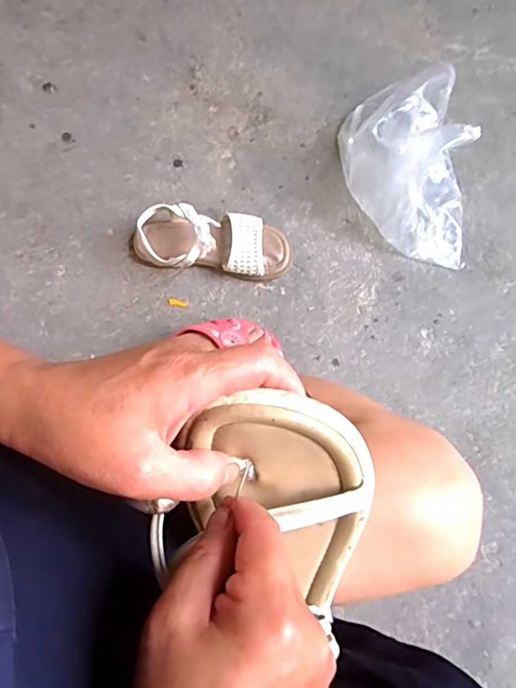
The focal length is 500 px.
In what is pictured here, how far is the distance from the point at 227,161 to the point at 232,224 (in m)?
0.148

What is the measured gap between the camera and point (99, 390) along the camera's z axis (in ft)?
0.664

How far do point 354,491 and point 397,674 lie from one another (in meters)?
0.131

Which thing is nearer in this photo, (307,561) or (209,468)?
(209,468)

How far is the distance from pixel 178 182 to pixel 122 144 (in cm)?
11.7

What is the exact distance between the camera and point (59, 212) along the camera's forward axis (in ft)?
2.551

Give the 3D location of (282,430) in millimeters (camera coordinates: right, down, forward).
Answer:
(11, 38, 224)

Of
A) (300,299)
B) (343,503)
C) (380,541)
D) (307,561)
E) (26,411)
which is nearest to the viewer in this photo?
(26,411)

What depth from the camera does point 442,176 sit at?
2.669 ft

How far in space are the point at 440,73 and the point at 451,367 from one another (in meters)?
0.440

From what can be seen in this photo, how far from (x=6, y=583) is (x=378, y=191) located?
2.407 ft

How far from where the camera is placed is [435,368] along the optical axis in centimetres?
75.0

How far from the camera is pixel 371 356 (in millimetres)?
747

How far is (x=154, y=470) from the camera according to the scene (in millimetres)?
200

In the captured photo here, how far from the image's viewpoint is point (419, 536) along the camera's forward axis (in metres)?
0.316

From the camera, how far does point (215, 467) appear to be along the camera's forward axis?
22.0 cm

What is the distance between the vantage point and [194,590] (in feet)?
0.648

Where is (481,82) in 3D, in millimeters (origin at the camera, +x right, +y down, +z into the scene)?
(387, -454, 888)

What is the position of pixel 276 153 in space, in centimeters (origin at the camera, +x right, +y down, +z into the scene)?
(3.0, -31.3, 82.7)

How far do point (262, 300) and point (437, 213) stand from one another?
11.89 inches

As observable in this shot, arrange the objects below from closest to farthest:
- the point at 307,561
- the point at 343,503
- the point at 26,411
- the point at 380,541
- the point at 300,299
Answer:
the point at 26,411 < the point at 343,503 < the point at 307,561 < the point at 380,541 < the point at 300,299

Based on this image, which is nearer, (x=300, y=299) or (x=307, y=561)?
(x=307, y=561)

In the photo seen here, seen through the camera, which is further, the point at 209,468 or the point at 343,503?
the point at 343,503
